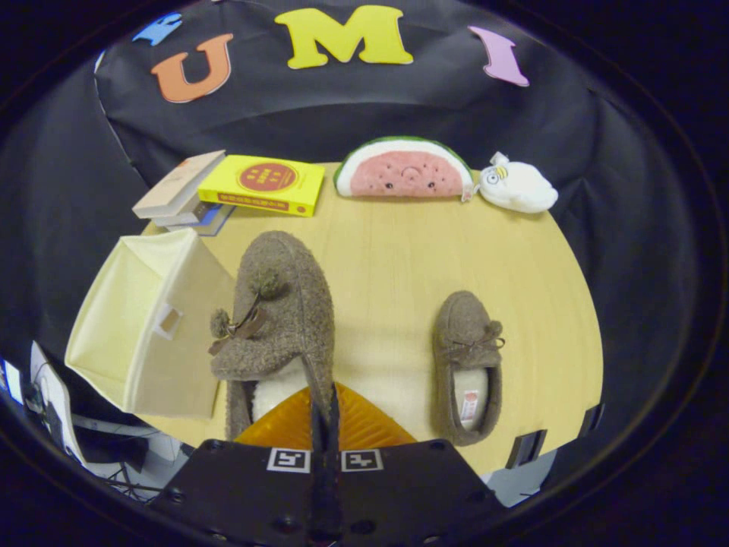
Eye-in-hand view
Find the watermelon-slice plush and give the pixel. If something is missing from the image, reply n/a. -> column 404, row 168
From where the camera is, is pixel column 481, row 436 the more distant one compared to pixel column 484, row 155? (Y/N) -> N
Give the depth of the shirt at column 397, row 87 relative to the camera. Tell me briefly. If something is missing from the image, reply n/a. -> n/a
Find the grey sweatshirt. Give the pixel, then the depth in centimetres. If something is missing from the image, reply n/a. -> n/a
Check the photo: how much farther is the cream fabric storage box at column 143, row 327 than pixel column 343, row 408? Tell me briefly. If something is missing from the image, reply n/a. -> 4.7 centimetres.
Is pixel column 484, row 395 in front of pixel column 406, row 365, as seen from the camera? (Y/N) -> Y
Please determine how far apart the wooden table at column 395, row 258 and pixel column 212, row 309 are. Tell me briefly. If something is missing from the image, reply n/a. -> That's roughly 30.5 centimetres.
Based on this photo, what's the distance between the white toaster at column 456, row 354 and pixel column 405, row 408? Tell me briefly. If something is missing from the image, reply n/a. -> n/a
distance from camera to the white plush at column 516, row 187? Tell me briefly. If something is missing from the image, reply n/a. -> About 44.4 centimetres from the camera.
